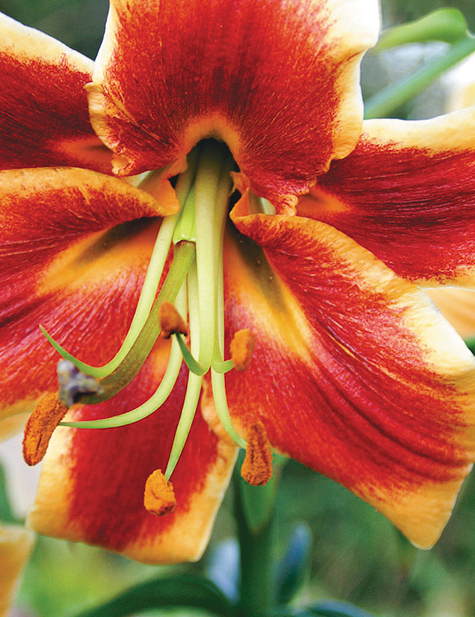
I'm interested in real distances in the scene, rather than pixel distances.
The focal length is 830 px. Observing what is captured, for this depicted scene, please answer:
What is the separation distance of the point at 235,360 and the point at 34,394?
0.29 ft

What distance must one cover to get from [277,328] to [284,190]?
68 mm

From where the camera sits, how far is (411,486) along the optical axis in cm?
33

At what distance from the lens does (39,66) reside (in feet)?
0.89

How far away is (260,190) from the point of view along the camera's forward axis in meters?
0.32

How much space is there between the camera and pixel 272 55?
26 centimetres

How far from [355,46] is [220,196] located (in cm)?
11

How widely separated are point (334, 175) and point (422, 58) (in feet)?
2.32

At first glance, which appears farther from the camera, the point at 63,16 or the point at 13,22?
the point at 63,16

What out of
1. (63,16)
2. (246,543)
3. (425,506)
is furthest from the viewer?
(63,16)

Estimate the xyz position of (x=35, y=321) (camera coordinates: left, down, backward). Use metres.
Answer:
(0.08, 0.01, -0.34)

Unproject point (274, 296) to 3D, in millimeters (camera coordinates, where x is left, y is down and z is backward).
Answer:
(-16, -5, -355)

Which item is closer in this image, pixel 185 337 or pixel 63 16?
pixel 185 337

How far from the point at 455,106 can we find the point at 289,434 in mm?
298

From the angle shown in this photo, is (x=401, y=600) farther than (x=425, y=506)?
Yes

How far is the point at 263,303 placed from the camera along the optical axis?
0.36 metres

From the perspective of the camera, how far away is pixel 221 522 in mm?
2680

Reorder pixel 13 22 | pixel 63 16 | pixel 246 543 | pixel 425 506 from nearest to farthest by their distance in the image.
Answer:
pixel 13 22 → pixel 425 506 → pixel 246 543 → pixel 63 16

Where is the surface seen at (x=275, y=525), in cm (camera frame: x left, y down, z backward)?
(-2, 12, -45)

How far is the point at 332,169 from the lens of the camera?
298 millimetres

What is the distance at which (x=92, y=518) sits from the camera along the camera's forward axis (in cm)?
37

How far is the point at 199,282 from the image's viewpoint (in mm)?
334

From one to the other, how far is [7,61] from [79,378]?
0.11 meters
